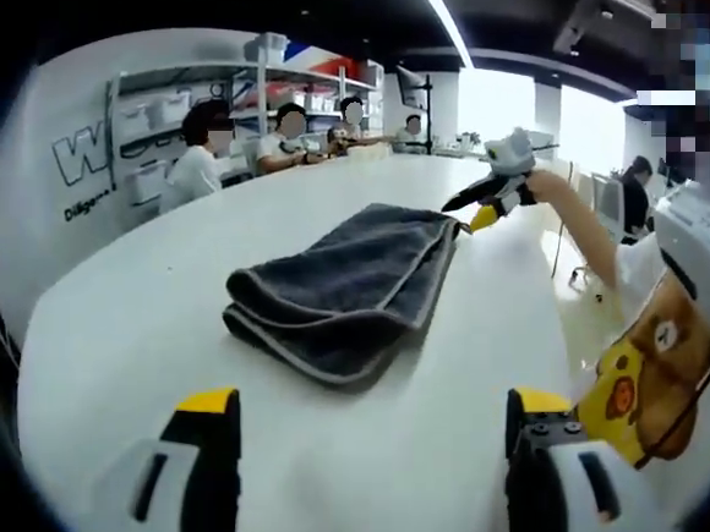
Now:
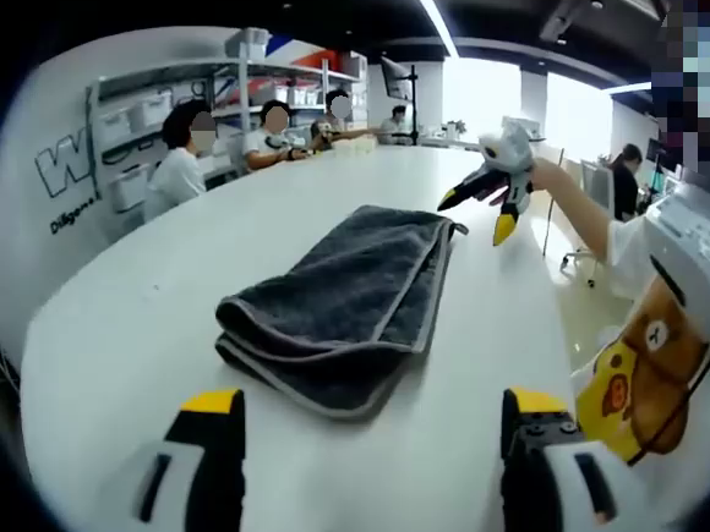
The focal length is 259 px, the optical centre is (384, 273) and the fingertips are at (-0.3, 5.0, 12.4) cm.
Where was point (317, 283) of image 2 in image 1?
[325, 264]
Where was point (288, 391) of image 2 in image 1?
[288, 357]
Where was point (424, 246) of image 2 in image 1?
[428, 239]
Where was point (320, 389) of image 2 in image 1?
[319, 355]
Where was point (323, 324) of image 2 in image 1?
[327, 299]
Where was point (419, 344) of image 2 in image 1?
[417, 320]
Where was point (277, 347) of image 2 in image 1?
[281, 315]
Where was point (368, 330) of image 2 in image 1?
[370, 307]
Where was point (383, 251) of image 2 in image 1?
[389, 241]
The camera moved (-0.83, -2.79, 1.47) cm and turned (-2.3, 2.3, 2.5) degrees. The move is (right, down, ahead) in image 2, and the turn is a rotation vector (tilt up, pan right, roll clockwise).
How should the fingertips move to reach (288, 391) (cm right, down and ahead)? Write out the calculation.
In image 1: (288, 357)
Lens distortion: too large to triangulate
Depth ≈ 17.4 cm
Right of the camera ≈ -7.4 cm
Down from the camera ≈ 9.1 cm
From the fingertips = (right, down, depth) - fingertips = (-7.4, 9.1, 17.4) - (-0.3, 5.0, 12.4) = (-7.1, 4.1, 5.0) cm
Would the fingertips close on that exact spot? no
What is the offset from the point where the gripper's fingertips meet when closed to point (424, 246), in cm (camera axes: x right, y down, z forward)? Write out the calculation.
In image 1: (428, 239)
Lens distortion: small
Without the rotation = (428, 239) rotated by (2.3, -2.3, -2.5) degrees = (416, 227)
Disparity in y = 227 - 246 = -19 px
Pixels from centre = 227 - 273 = -46 px
Depth = (focal length · move down - pixels from centre · move ahead) / disparity = (259 · (-2.79) - (-46) · 1.47) / (-19) = (-722.61 - (-67.62)) / (-19) = -654.99 / (-19) = 34.5 cm
Right of the camera = (x - centre x) · depth / focal length = (424 - 384) · 34.5 / 259 = 5.3 cm
Down from the camera = (y - centre y) · depth / focal length = (246 - 273) · 34.5 / 259 = -3.6 cm
From the fingertips = (right, down, depth) - fingertips = (5.3, -3.6, 34.5) - (-0.3, 5.0, 12.4) = (5.6, -8.6, 22.1) cm
Would the fingertips close on that exact spot? no
